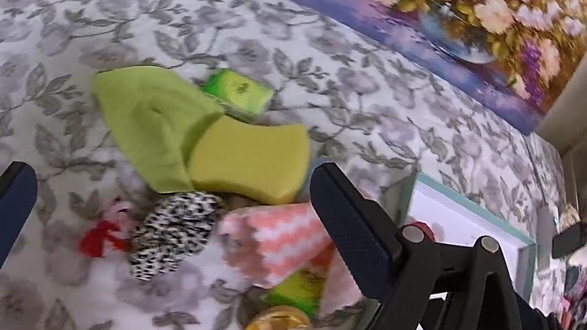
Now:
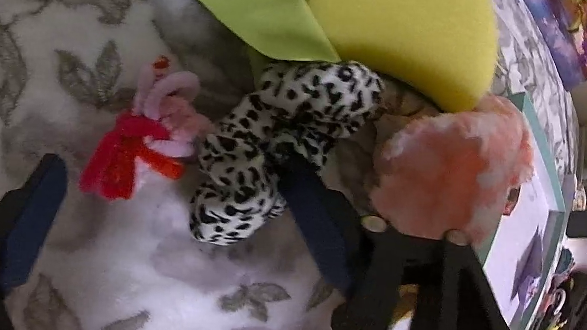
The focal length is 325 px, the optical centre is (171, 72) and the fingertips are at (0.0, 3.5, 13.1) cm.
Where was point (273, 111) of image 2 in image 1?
[163, 216]
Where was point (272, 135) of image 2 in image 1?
[165, 227]
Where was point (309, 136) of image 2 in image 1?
[188, 228]
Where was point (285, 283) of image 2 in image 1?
[194, 314]
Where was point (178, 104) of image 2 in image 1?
[122, 215]
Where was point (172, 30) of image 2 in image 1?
[126, 182]
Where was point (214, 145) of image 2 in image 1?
[135, 231]
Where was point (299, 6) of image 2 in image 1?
[178, 166]
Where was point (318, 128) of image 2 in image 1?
[188, 223]
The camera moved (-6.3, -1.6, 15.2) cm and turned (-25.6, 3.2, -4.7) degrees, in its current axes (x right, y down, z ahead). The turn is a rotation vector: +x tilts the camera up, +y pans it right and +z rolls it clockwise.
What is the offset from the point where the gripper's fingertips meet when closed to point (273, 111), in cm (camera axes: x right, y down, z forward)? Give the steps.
Same point in image 1: (163, 216)
Lens distortion: small
Corrected for the turn = (163, 216) rotated by (25.6, -3.2, 4.7) degrees = (141, 61)
Disparity in x = 141 − 273 = -132 px
Pixels from centre = 141 − 171 = -30 px
Depth = (focal length × move right − pixels from centre × move ahead) / disparity = (325 × (-6.3) − (-30) × 15.2) / (-132) = (-2047.5 − (-456)) / (-132) = -1591.5 / (-132) = 12.1 cm
Right of the camera = (x − centre x) × depth / focal length = (273 − 171) × 12.1 / 325 = 3.8 cm
Down from the camera = (y − centre y) × depth / focal length = (111 − 72) × 12.1 / 325 = 1.5 cm
Offset = (right, down, depth) − fingertips = (3.8, 1.5, 12.1) − (0.0, 3.5, 13.1) = (3.8, -2.0, -1.0) cm
Between the fingers? no
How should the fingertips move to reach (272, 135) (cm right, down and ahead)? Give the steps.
Same point in image 1: (165, 227)
Lens distortion: large, but it mostly cancels out here
Corrected for the turn = (165, 227) rotated by (25.6, -3.2, 4.7) degrees = (142, 70)
Disparity in x = 142 − 272 = -130 px
Pixels from centre = 142 − 171 = -29 px
Depth = (focal length × move right − pixels from centre × move ahead) / disparity = (325 × (-6.3) − (-29) × 15.2) / (-130) = (-2047.5 − (-440.8)) / (-130) = -1606.7 / (-130) = 12.4 cm
Right of the camera ≈ 4.0 cm
Down from the camera ≈ 2.5 cm
Offset = (right, down, depth) − fingertips = (4.0, 2.5, 12.4) − (0.0, 3.5, 13.1) = (4.0, -1.0, -0.7) cm
Between the fingers? maybe
